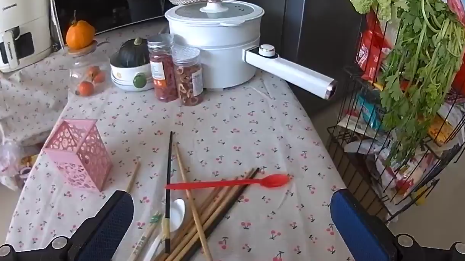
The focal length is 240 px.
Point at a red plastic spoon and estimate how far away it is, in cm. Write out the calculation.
Position in the image: (275, 180)
Endpoints: (179, 189), (289, 179)
Apparent span = √((289 − 179)² + (189 − 179)²) = 110 px
Actual span ≈ 17.1 cm
Distance = focal length × actual span / apparent span = 240 × 17.1 / 110 = 37.3 cm
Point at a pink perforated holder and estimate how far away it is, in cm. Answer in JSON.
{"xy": [83, 141], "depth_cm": 28.8}
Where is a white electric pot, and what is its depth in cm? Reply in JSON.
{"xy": [224, 29], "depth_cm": 44.7}
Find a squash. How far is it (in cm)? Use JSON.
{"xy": [79, 36], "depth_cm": 45.4}
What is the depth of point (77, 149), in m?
0.27
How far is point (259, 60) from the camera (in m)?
0.48
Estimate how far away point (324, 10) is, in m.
0.64
